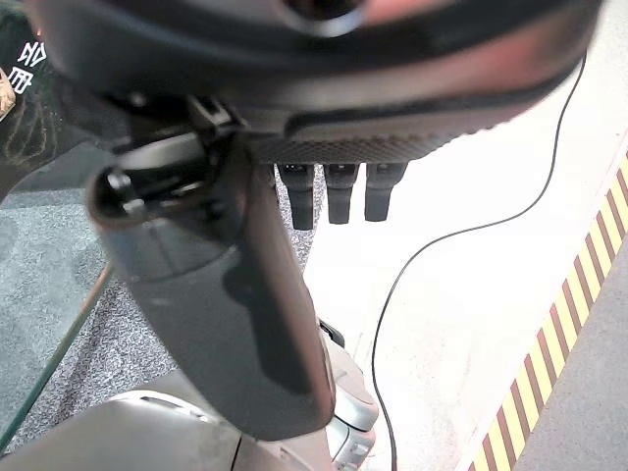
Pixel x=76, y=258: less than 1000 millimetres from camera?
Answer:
Yes
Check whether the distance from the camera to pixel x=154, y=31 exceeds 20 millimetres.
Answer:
Yes
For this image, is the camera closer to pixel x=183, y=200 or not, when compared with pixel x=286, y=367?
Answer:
Yes
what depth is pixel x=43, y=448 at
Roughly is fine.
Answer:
97 millimetres
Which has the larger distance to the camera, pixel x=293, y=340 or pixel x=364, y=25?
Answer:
Pixel x=293, y=340
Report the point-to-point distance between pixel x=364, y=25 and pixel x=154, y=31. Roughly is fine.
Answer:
27 millimetres
